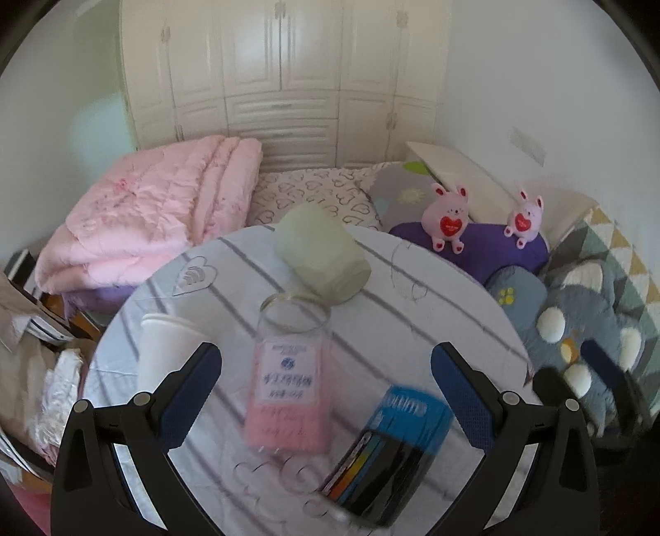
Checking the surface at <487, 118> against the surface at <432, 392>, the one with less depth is the surface at <432, 392>.
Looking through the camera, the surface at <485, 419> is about 2 inches away.
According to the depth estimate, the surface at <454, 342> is 10 inches from the camera.
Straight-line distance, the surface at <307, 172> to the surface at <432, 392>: 55 inches.
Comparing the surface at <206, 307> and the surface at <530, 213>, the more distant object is the surface at <530, 213>.
